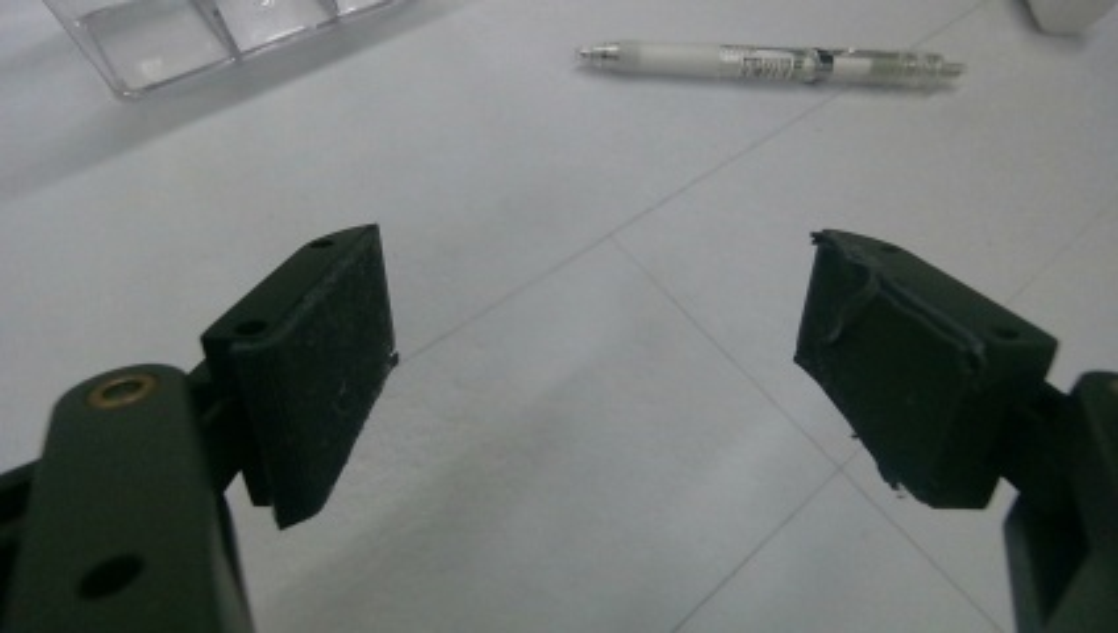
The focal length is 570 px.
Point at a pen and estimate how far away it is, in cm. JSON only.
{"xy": [911, 69], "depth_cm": 21.9}
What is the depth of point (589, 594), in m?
0.131
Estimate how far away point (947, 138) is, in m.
0.209
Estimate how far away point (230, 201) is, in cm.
18.2
